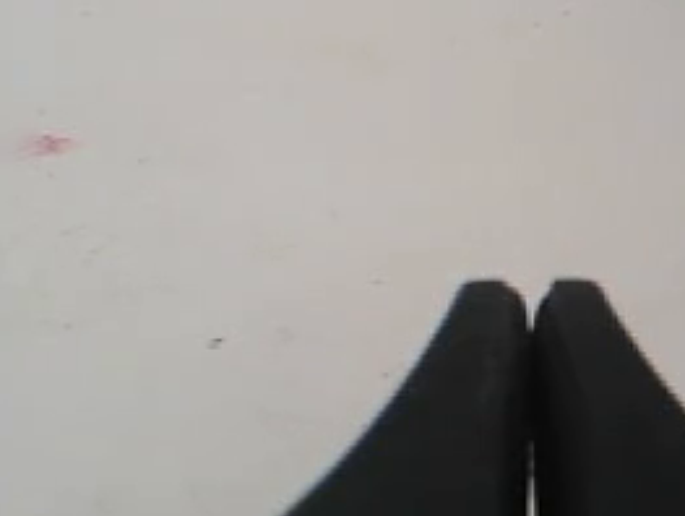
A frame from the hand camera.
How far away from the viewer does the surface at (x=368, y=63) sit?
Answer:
48.7 cm.
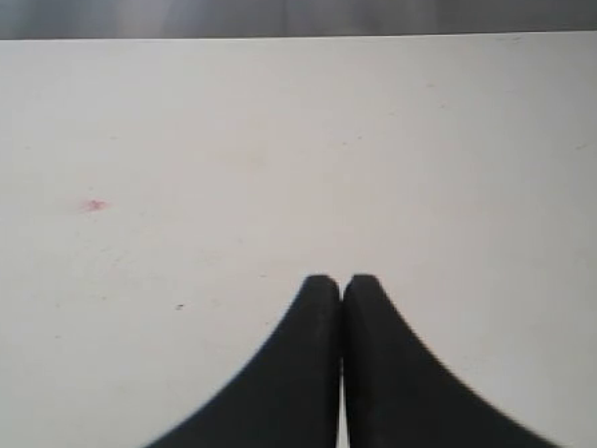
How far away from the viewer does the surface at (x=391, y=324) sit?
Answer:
9.7 cm.
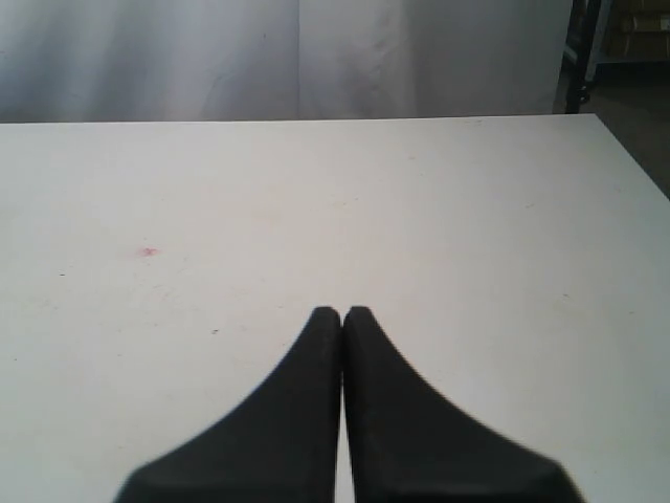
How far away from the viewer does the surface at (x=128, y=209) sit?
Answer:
51.3 cm.
